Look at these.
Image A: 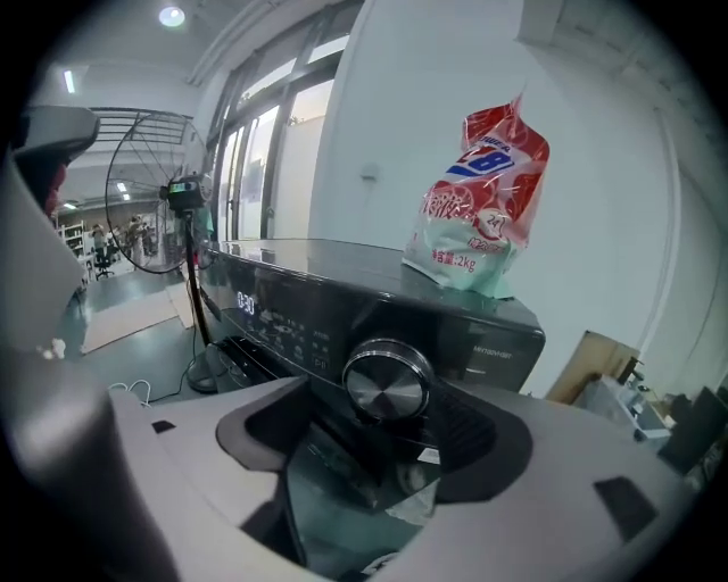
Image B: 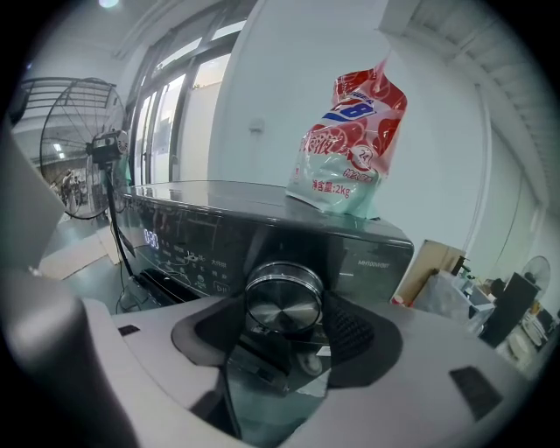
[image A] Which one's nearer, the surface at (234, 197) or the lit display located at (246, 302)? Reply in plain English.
Depth-wise, of the surface at (234, 197) and the lit display located at (246, 302), the nearer is the lit display located at (246, 302).
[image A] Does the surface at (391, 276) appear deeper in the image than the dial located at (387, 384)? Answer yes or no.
yes
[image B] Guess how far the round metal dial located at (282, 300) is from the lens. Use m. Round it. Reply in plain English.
Along the camera's viewing axis, the round metal dial located at (282, 300) is 0.09 meters out.
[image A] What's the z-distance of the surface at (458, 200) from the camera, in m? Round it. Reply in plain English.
From where the picture was taken, the surface at (458, 200) is about 0.14 meters away.
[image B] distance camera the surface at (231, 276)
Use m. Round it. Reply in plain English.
The surface at (231, 276) has a depth from the camera of 0.11 meters.
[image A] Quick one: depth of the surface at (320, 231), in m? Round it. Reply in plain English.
The range from the camera to the surface at (320, 231) is 1.05 meters.
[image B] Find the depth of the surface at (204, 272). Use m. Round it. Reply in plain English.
The distance from the camera to the surface at (204, 272) is 0.12 meters.
